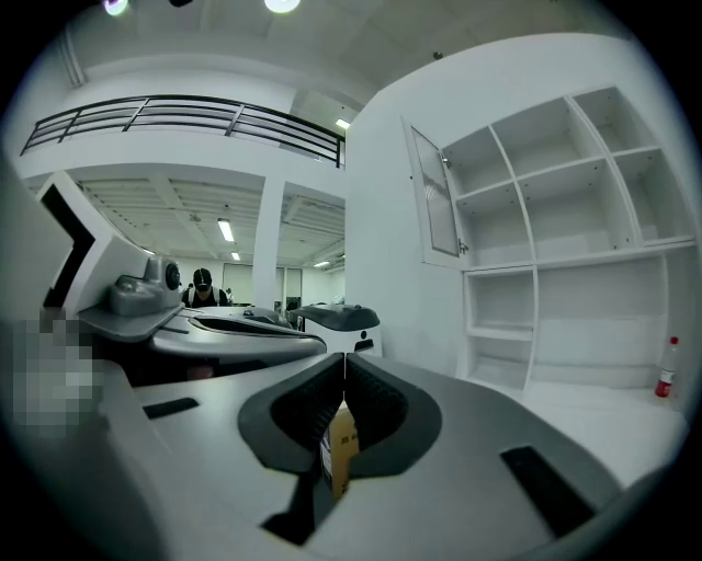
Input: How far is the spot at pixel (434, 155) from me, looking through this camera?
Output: Roughly 61.2 centimetres from the viewpoint.
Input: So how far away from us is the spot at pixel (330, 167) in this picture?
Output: Close to 189.9 centimetres.
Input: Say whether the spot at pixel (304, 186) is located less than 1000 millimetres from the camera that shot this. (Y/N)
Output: N
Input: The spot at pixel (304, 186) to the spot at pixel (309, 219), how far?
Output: 121.6 centimetres or so.
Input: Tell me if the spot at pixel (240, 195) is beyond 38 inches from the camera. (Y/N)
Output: Y
